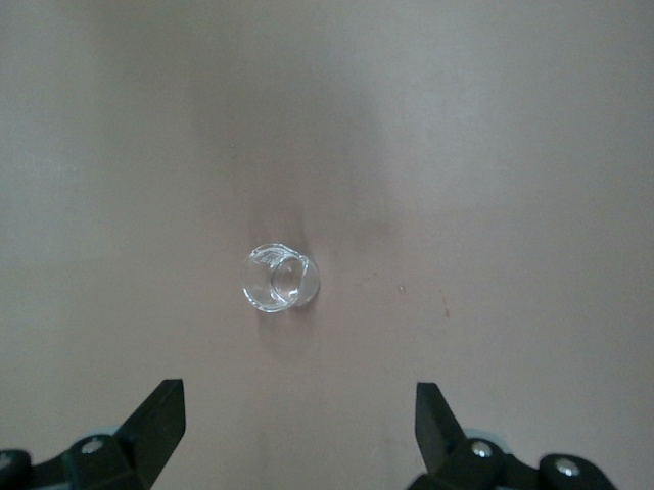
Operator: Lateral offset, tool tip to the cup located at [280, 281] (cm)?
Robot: left 2.9
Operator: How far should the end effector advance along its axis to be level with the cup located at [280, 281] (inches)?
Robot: 7.0
